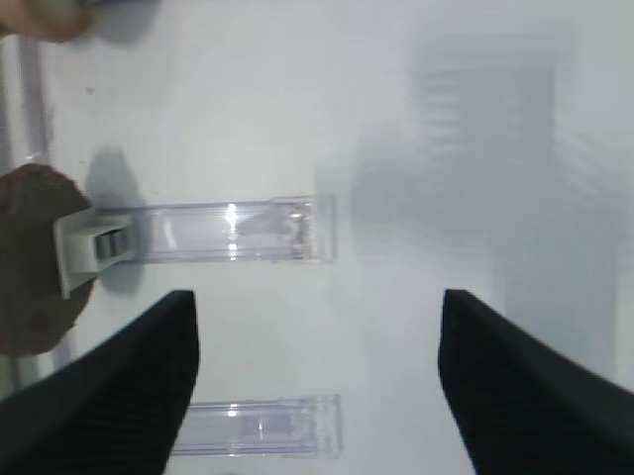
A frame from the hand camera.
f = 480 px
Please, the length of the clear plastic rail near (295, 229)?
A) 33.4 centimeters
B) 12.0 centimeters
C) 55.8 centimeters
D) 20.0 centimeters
B)
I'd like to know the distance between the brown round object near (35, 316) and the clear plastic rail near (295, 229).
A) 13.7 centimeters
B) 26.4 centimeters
A)
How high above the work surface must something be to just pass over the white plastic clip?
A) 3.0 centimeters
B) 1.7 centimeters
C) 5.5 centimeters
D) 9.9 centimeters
C)
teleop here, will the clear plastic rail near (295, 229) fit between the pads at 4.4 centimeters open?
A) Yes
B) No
A)
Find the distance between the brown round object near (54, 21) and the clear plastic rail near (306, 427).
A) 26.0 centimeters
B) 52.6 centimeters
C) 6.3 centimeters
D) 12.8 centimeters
A)
